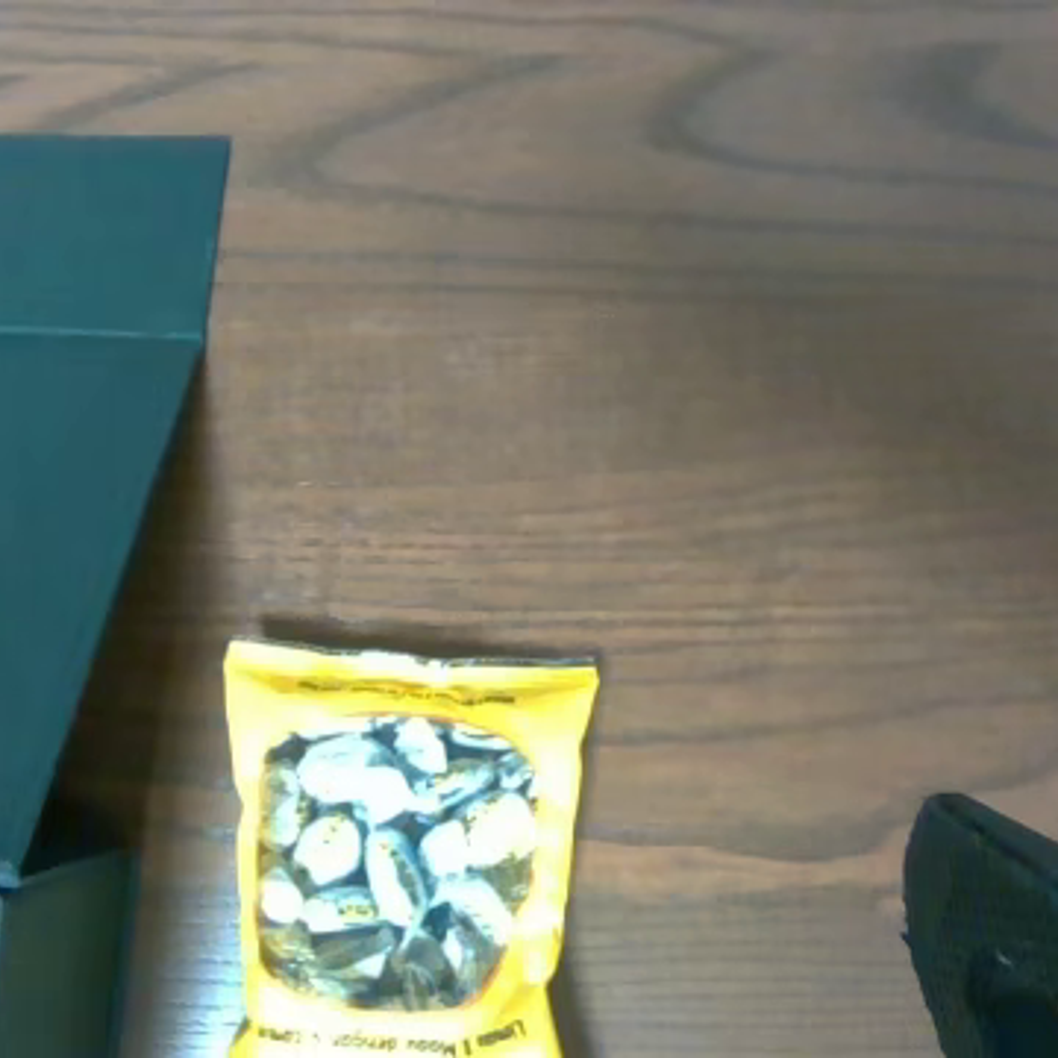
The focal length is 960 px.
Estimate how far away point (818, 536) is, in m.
0.301
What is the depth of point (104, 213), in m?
0.340
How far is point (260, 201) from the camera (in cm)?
33.7
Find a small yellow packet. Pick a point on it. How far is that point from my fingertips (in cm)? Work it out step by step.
Where the fingertips would meet: at (424, 874), depth ≈ 9.5 cm
Small yellow packet: at (407, 753), depth ≈ 27.1 cm
Ahead = object depth - fingertip depth = 27.1 - 9.5 = 17.6 cm
Right of the fingertips ≈ -0.5 cm
Down from the fingertips ≈ 3.0 cm
Straight-line distance = sqrt(ahead^2 + right^2 + down^2) = sqrt(17.6^2 + (-0.5)^2 + 3.0^2) = 17.9 cm
